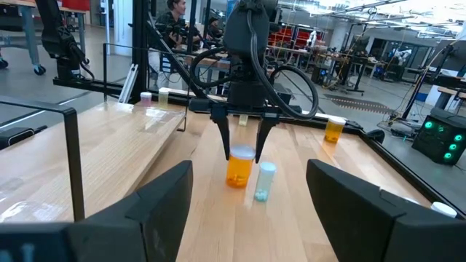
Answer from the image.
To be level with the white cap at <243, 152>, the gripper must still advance 10 inches.
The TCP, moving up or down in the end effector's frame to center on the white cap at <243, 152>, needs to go 5 inches down.
